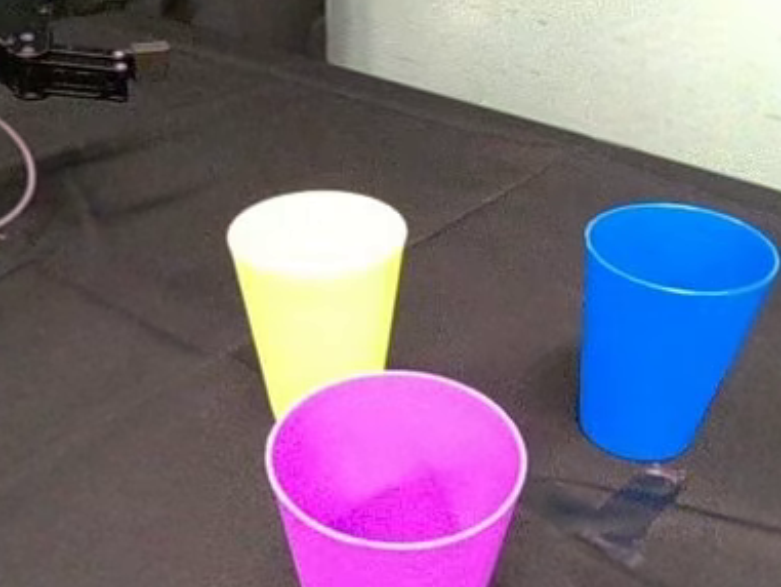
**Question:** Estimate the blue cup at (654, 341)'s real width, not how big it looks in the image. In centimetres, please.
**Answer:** 5.3 cm.

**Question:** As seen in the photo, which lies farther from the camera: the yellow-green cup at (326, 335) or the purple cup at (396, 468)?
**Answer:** The yellow-green cup.

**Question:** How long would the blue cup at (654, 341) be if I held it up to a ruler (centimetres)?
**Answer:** 9.3 cm.

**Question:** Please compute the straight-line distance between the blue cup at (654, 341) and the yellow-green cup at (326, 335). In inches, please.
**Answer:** 4.4 in.

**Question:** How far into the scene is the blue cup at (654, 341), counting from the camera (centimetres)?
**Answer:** 26.9 cm.

